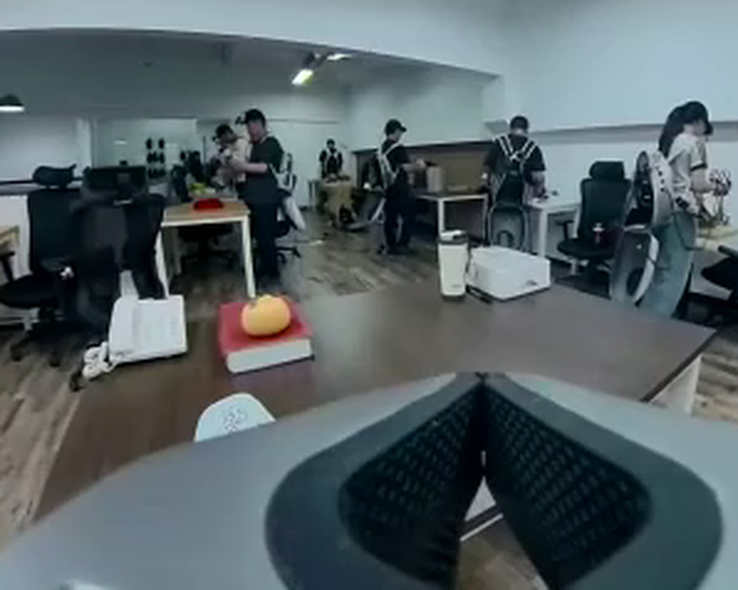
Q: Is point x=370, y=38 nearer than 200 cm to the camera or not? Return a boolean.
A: false
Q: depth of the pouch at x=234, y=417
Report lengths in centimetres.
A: about 51.4 cm
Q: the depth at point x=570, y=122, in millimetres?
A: about 2911 mm
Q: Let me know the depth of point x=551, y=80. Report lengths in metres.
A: about 2.969 m
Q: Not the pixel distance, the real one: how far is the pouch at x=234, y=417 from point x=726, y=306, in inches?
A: about 115.4 in
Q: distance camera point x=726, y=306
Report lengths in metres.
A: about 1.859 m
